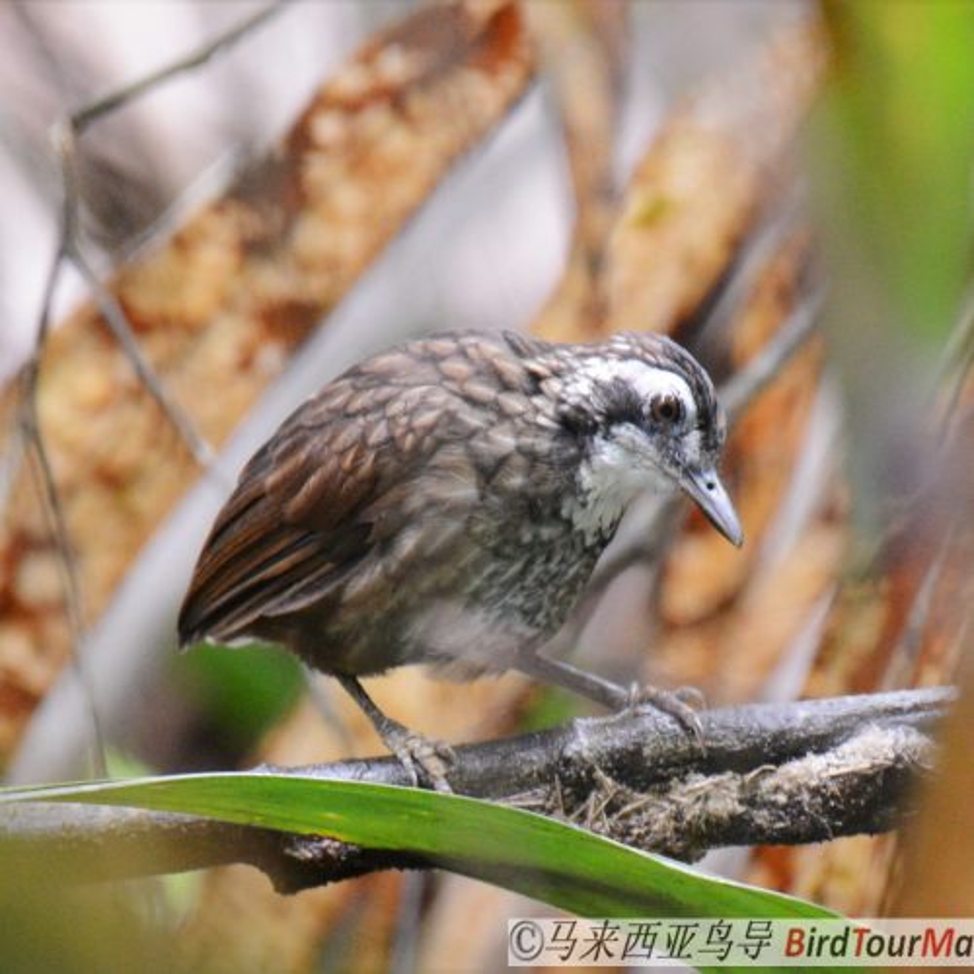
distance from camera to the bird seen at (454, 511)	0.563 m
